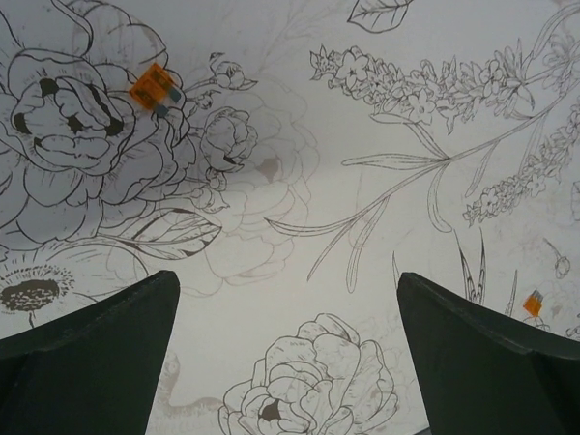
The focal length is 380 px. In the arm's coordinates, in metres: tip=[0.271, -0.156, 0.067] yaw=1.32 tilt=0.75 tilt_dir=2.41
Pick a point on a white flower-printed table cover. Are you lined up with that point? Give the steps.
White flower-printed table cover: at (347, 144)
Spot straight below the gripper: (234, 242)
Offset right in the image ≈ 0.069 m
Offset up in the image ≈ 0.052 m
Image right, in the arm's axes = (cos(yaw), sin(yaw)) = (cos(1.32), sin(1.32)) = (0.248, 0.969)
Image up, in the arm's axes = (-sin(yaw), cos(yaw)) = (-0.969, 0.248)
Move = offset right · image right + offset up · image up = 0.069 · (0.248, 0.969) + 0.052 · (-0.969, 0.248) = (-0.033, 0.080) m
New position = tip + move = (0.271, -0.156) + (-0.033, 0.080) = (0.238, -0.076) m
Distance to move = √((-0.033)² + 0.080²) = 0.087 m
Lined up (within 0.02 m)? 0.087 ≥ 0.02, so no
